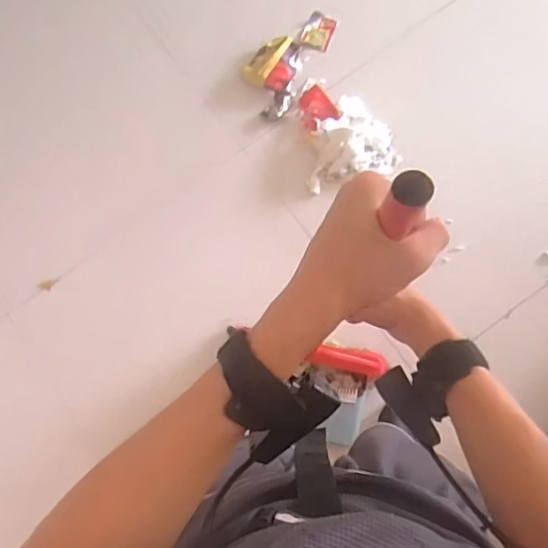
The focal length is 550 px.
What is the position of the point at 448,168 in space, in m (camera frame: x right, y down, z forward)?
(0.509, -0.308, 1.611)

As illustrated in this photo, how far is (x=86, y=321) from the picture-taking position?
1.64 metres

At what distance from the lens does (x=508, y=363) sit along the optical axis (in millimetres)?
1443

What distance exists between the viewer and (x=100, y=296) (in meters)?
1.70

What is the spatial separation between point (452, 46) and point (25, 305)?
149.3 cm

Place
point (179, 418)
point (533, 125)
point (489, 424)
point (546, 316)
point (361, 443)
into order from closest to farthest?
1. point (179, 418)
2. point (489, 424)
3. point (361, 443)
4. point (546, 316)
5. point (533, 125)

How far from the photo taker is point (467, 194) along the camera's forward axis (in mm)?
1595

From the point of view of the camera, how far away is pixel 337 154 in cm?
153.1

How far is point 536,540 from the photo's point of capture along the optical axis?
0.36 meters

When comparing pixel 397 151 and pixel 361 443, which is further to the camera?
pixel 397 151

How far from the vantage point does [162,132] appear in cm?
176.5

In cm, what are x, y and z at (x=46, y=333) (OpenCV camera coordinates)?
(-65.3, 17.1, 158.5)

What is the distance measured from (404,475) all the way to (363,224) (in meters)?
0.34

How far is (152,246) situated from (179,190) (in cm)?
20.3

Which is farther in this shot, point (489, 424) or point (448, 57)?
point (448, 57)

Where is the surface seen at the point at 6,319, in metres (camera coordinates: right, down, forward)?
(-0.753, 0.128, 1.557)

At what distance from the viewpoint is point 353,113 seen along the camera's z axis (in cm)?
158.8

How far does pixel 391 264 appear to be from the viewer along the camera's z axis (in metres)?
0.34

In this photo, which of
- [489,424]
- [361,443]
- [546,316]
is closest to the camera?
[489,424]

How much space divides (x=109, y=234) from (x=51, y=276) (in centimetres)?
21.8

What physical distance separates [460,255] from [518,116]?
0.51 meters

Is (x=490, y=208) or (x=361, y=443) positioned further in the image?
(x=490, y=208)

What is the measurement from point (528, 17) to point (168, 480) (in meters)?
1.89
